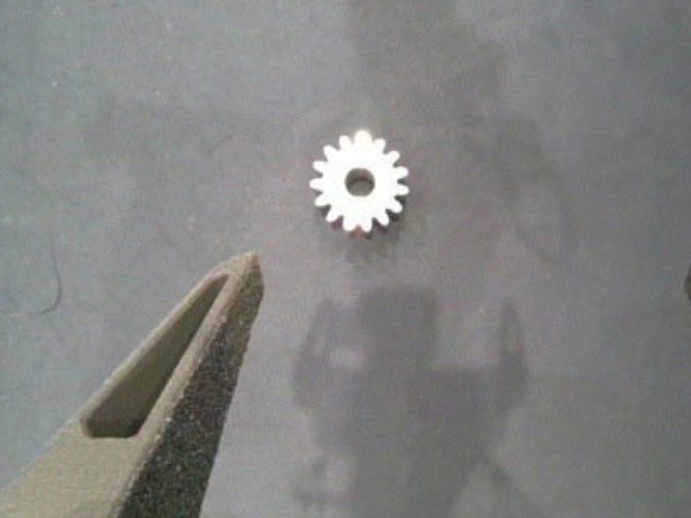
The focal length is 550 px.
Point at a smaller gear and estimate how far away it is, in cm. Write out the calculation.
Location: (357, 185)
Opposite edges: (339, 149), (385, 225)
Apparent size = sqrt((385 - 339)**2 + (225 - 149)**2) = 89 px
Physical size ~ 4.6 cm
Distance from the camera = focal length * physical size / apparent size = 550 * 4.6 / 89 = 28.4 cm
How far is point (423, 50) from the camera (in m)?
0.314
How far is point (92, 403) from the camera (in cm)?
8.6
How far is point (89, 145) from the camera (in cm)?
29.7
